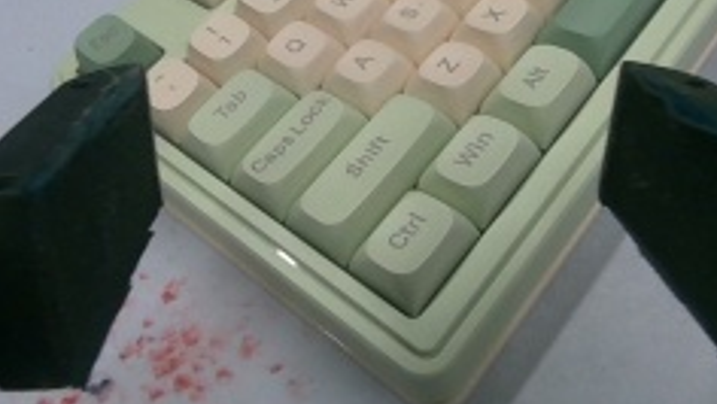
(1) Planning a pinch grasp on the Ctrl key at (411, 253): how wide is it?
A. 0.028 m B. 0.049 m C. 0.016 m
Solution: C
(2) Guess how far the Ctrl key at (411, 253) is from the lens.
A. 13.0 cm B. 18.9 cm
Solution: A
